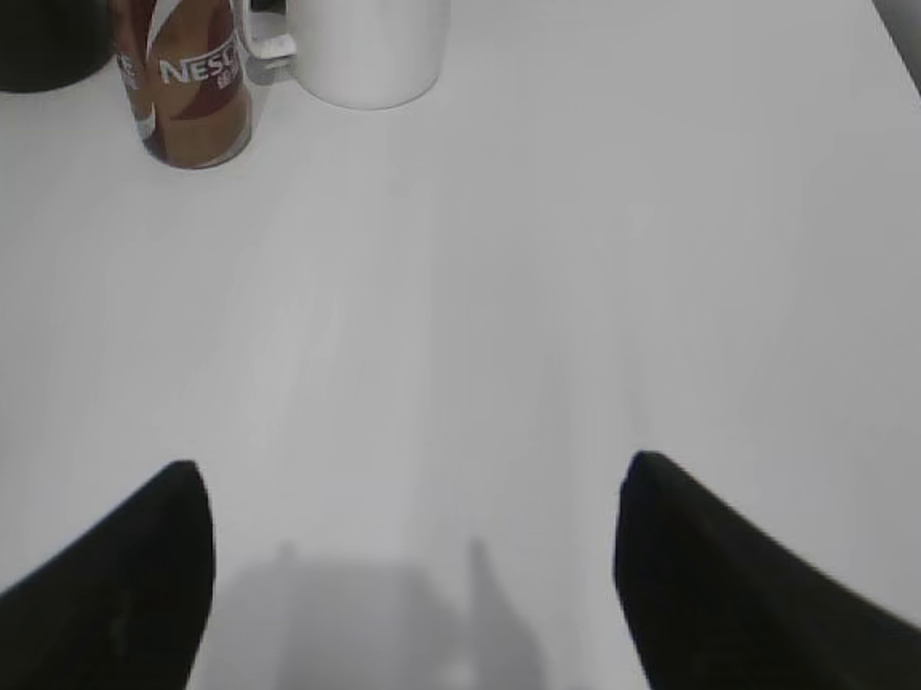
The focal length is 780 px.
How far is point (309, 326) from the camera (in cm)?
33.6
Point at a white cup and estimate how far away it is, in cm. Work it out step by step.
Location: (366, 55)
Endpoints: (251, 55), (443, 55)
Apparent size = 443 - 251 = 192 px
Real size ≈ 10.1 cm
Depth = focal length * real size / apparent size = 780 * 10.1 / 192 = 41.0 cm
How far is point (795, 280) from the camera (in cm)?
36.2
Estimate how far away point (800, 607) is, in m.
0.08
